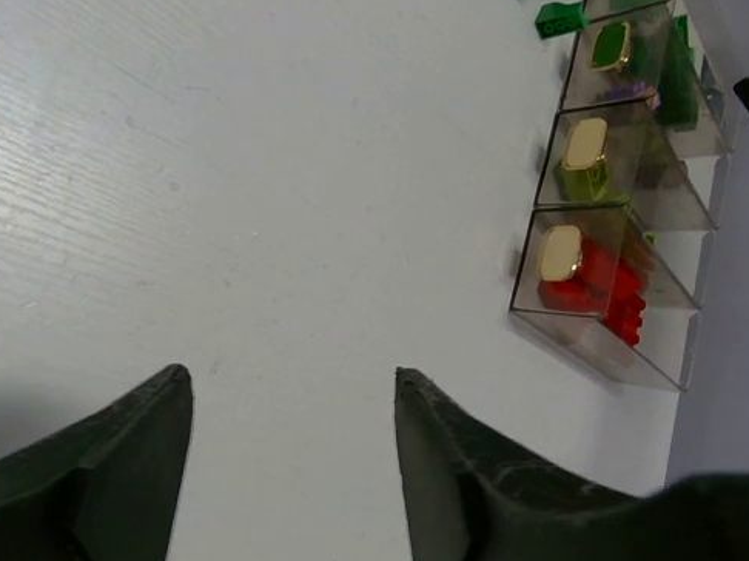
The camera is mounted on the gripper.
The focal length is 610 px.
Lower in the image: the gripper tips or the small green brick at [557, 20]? The gripper tips.
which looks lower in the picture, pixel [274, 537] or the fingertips Pixel [274, 537].
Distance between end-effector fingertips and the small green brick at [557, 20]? About 38.7 cm.
